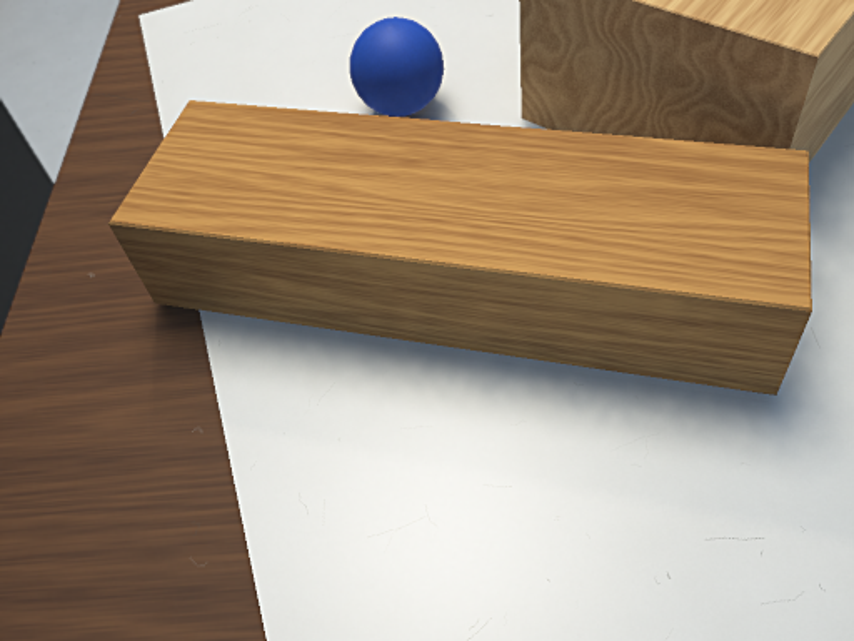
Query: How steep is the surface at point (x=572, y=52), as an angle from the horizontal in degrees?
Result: 90
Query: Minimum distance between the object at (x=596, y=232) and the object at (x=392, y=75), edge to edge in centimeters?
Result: 4.2
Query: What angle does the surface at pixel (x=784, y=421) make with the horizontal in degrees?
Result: 0
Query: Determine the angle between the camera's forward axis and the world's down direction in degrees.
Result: 38
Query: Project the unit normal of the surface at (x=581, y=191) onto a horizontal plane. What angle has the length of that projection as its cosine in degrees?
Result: 90
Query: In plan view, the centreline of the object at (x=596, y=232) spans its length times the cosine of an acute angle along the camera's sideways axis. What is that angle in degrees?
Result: 15
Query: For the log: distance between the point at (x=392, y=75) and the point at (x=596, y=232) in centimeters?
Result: 13.6
